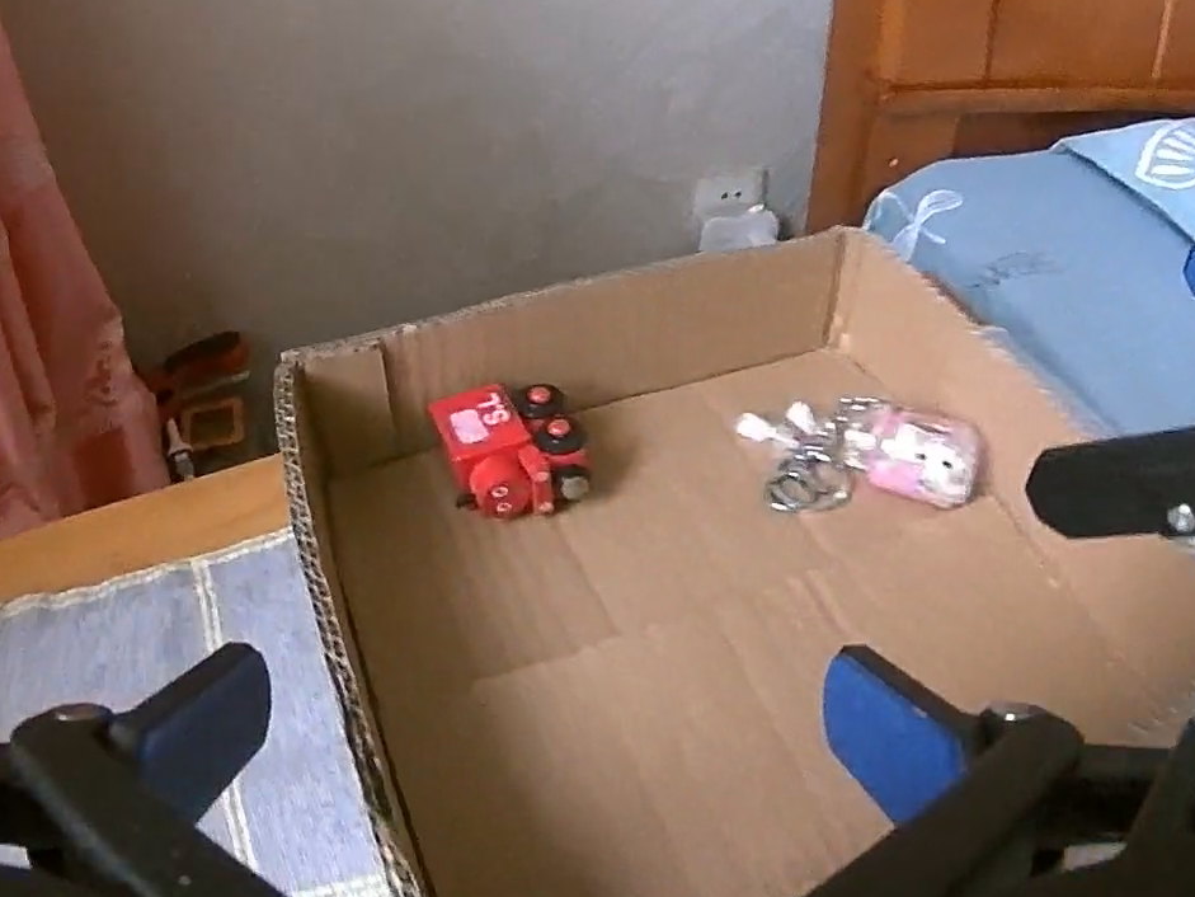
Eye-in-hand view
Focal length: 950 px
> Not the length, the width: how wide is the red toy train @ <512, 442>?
48 mm.
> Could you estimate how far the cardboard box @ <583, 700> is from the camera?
286 mm.
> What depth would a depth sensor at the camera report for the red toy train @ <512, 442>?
339 mm.
